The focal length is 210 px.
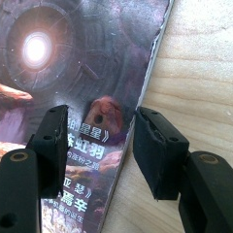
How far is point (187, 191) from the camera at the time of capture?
7.5 cm

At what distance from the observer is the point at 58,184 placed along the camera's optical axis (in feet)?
0.240

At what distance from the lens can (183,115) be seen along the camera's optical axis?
0.112m

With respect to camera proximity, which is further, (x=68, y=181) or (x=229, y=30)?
(x=68, y=181)

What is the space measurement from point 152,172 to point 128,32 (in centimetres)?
7.3

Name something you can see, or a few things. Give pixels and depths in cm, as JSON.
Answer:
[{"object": "magazine", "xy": [24, 73], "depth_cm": 12.1}]

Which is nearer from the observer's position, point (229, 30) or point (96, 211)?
point (229, 30)

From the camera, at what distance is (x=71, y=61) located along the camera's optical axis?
0.119 meters

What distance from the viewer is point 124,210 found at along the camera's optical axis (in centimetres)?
12.5

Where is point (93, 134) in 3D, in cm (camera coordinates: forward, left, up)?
(12.4, 1.4, -1.1)

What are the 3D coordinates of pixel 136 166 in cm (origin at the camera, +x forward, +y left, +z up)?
(12.1, -1.1, -2.8)

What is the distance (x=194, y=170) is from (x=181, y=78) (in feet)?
0.180

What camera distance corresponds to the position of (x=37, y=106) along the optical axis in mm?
119

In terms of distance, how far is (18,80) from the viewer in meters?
0.124

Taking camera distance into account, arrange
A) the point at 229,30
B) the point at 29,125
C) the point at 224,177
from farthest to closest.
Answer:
the point at 29,125 > the point at 229,30 > the point at 224,177

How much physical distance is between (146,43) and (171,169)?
0.220 feet

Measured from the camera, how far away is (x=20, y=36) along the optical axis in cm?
12.0

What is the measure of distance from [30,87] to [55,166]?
68mm
